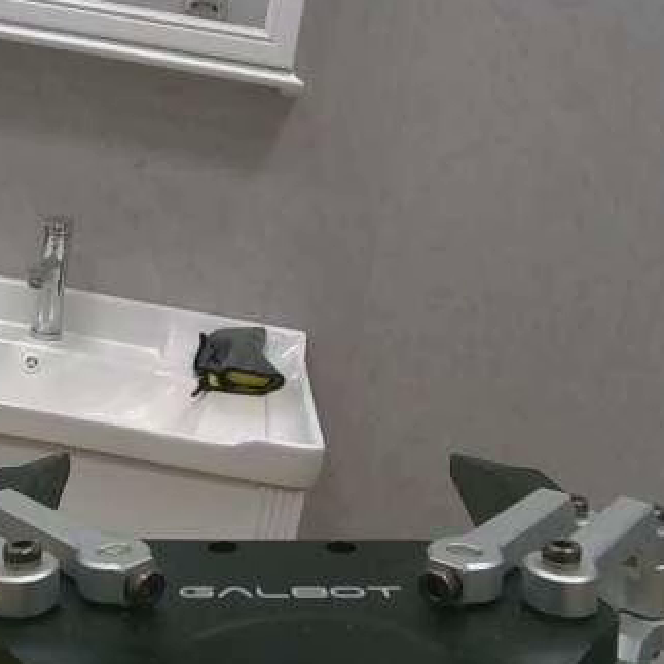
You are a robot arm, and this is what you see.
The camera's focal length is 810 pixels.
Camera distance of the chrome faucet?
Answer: 121 cm
